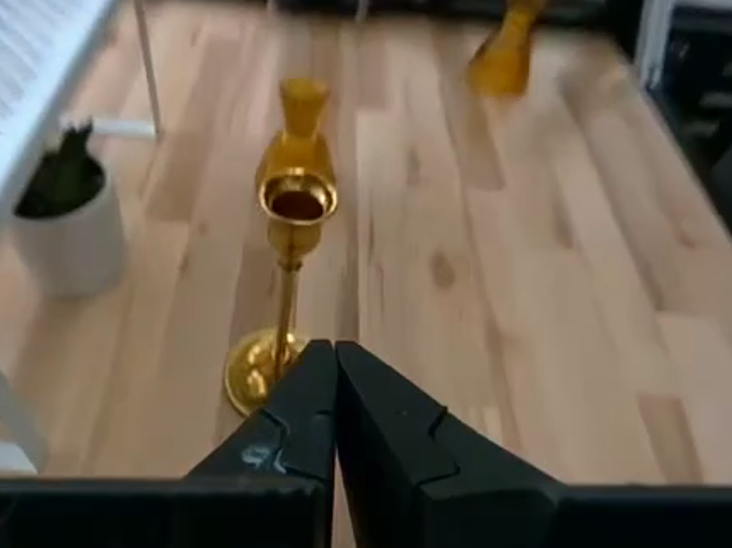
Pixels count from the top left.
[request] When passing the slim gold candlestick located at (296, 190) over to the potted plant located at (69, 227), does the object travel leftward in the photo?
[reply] yes
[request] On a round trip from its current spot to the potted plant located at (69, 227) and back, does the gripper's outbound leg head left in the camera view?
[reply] yes
